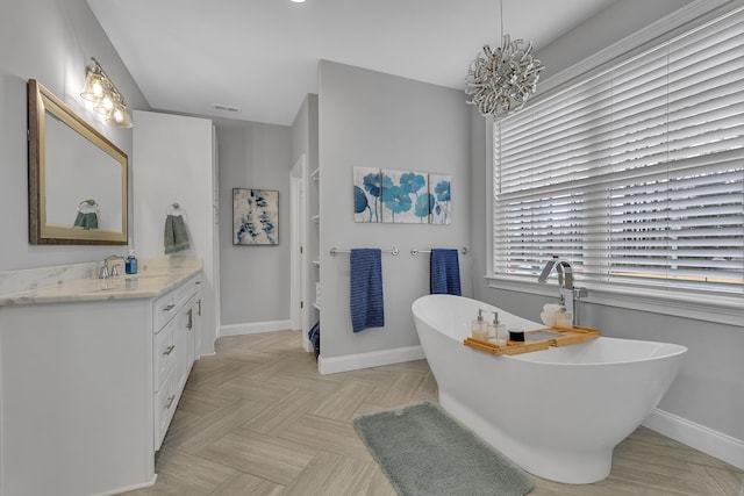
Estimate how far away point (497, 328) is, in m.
1.67
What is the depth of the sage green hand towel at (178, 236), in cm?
303.1
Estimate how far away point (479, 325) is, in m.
1.69
